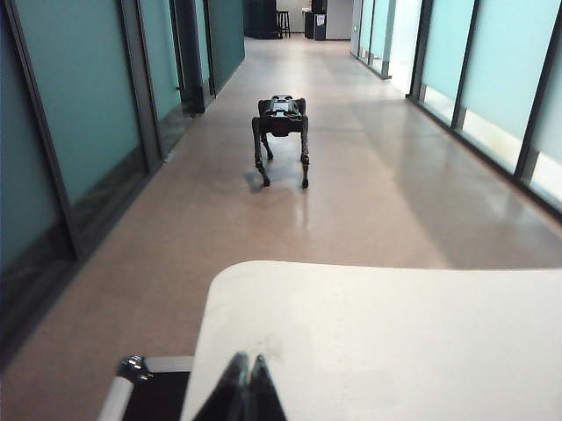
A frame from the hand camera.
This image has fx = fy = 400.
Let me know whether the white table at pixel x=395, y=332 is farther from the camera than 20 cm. yes
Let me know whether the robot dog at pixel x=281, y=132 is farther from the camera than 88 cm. yes
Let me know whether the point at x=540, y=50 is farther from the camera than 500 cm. no
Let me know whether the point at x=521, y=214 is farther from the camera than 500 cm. no
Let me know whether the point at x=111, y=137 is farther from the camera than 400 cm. no
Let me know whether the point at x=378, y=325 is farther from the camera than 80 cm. no
